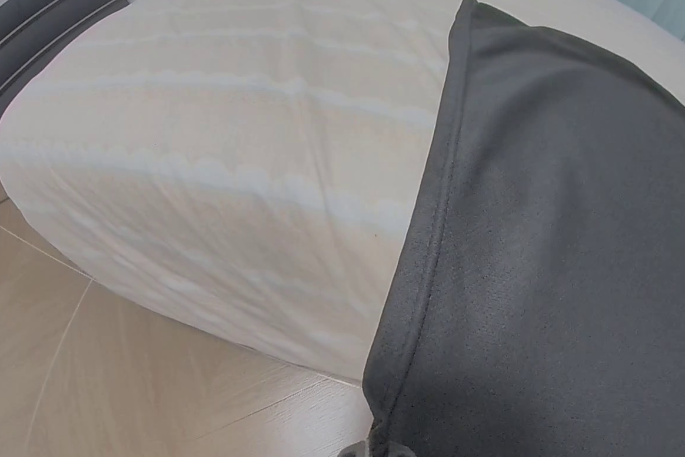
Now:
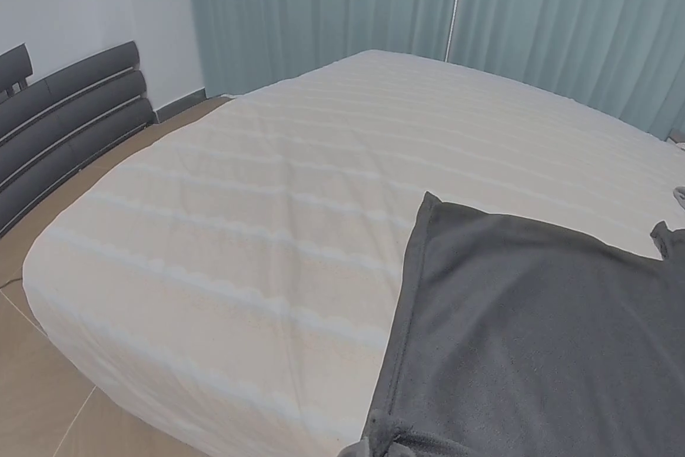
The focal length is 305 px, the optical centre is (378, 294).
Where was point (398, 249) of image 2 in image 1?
[435, 48]
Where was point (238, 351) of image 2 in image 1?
[239, 134]
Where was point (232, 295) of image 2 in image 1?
[233, 83]
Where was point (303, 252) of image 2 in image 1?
[320, 45]
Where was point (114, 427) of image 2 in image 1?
[110, 325]
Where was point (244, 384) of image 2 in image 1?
[246, 171]
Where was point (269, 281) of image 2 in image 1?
[279, 68]
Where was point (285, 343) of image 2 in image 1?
[301, 120]
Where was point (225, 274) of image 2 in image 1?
[224, 67]
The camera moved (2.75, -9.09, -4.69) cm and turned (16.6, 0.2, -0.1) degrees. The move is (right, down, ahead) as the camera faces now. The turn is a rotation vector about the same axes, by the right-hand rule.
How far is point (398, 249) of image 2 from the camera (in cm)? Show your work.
Same point in image 1: (435, 48)
Lens distortion: too large to triangulate
Depth by eye ≈ 31.0 cm
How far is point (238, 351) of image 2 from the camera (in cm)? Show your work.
Same point in image 1: (239, 134)
Lens distortion: too large to triangulate
Depth by eye ≈ 22.7 cm
